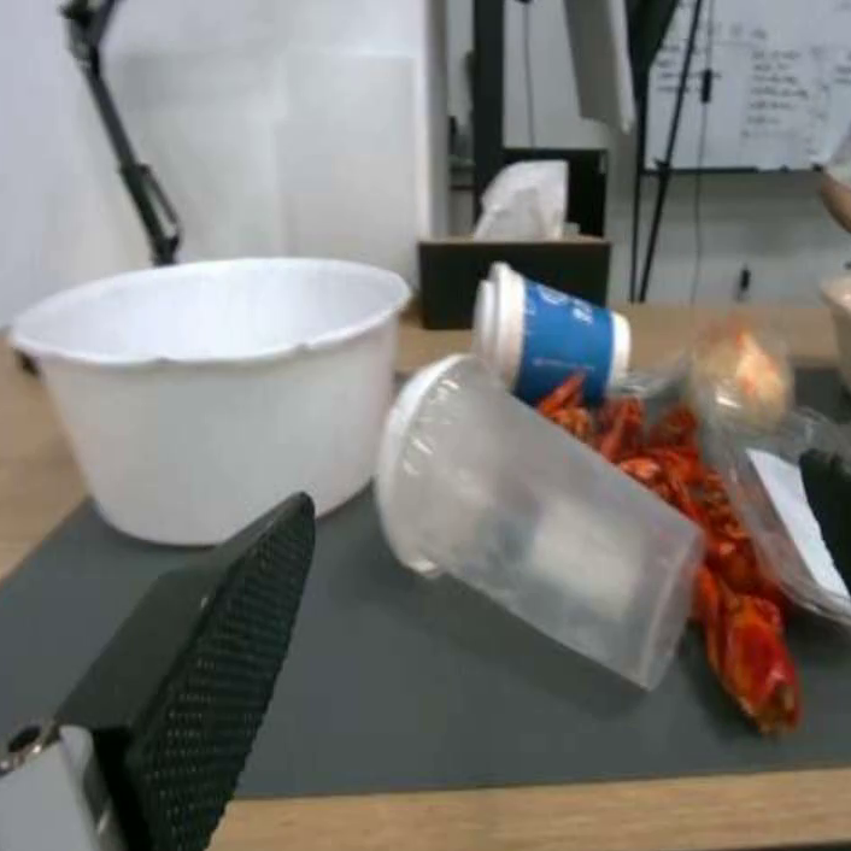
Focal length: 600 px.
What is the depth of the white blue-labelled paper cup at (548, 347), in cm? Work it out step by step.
Actual size ≈ 12.6 cm
Edge pixels: (473, 314), (620, 379)
Size in the image = sqrt((620 - 473)^2 + (379 - 314)^2) = 161 px
Depth = focal length * actual size / size in the image = 600 * 12.6 / 161 = 47.0 cm
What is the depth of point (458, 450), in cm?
26.4
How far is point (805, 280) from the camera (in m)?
2.886
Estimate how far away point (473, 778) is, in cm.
21.8
